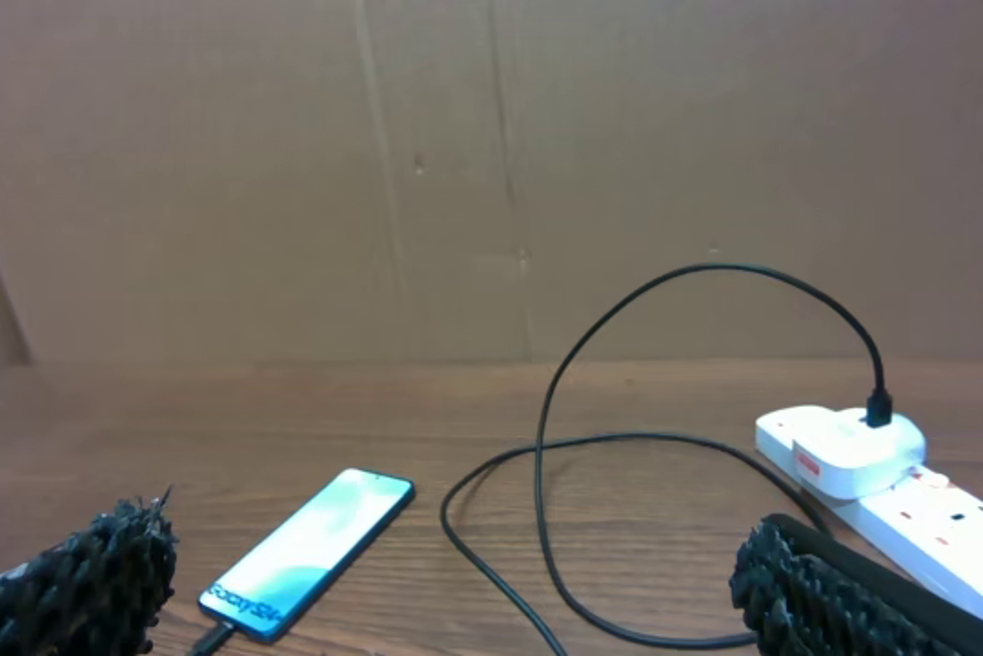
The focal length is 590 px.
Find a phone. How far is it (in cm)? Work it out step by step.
Location: (261, 594)
Edge pixels: (233, 622), (397, 478)
Size in the image = √((397 - 233)² + (622 - 478)²) = 218 px
Physical size ≈ 15.4 cm
Distance from the camera = focal length × physical size / size in the image = 590 × 15.4 / 218 = 41.7 cm
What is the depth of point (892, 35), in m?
0.471
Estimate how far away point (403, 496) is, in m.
0.456
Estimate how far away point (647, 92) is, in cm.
54.1
